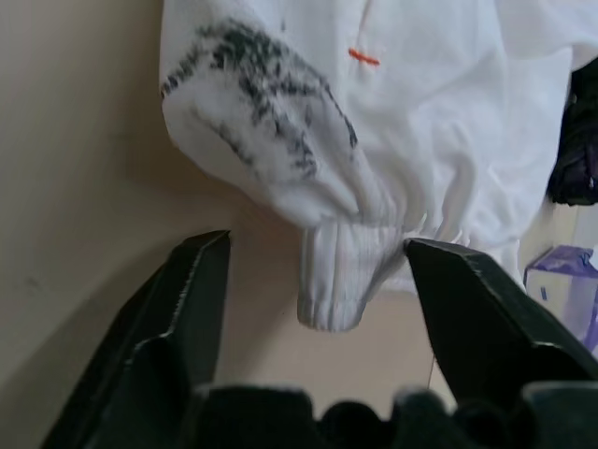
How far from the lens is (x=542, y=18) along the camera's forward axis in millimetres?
160

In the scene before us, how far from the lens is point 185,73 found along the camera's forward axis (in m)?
0.06

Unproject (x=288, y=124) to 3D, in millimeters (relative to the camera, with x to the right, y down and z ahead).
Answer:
(-1, -17, 64)

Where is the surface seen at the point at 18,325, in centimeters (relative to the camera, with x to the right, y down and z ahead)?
(-5.7, 2.1, 7.5)

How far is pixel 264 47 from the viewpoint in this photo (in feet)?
0.20

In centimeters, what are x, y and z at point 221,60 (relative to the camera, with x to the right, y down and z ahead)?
(-1.2, -2.7, 6.0)

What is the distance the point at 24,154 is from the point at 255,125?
0.05 metres

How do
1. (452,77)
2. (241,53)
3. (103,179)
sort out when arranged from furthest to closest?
(452,77) > (103,179) > (241,53)

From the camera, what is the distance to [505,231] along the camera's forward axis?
0.500ft

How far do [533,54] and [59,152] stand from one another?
0.608 feet

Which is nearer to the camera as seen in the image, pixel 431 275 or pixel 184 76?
pixel 184 76

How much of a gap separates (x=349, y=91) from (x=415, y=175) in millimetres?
29

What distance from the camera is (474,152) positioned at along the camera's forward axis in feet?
0.39

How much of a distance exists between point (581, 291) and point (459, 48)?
356mm

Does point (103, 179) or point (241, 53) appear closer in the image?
point (241, 53)

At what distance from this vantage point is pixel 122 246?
86 millimetres

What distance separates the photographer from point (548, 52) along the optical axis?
0.538 ft

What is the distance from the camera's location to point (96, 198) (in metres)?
0.08

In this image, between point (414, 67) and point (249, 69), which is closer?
point (249, 69)

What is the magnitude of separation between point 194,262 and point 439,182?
0.07 meters

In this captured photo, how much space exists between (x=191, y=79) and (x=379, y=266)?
2.57 inches

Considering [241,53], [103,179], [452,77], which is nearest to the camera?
[241,53]

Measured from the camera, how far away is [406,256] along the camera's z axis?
0.11 meters
